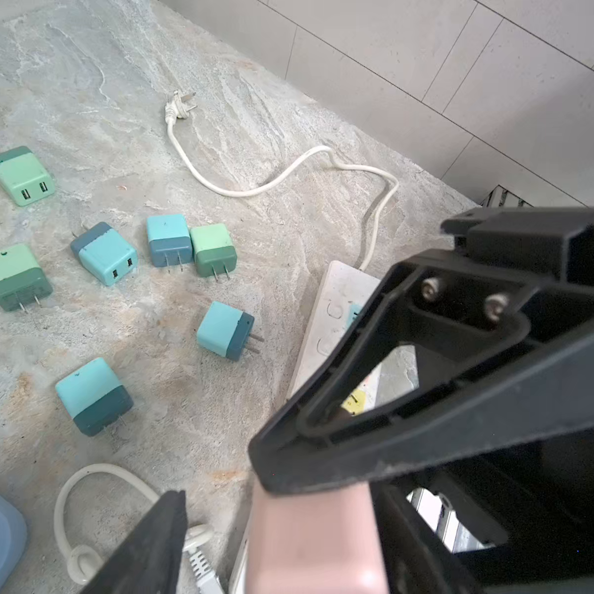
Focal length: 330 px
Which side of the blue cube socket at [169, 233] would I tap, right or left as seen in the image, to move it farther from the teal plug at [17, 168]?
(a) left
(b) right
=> a
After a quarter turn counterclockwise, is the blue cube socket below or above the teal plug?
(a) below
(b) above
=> b
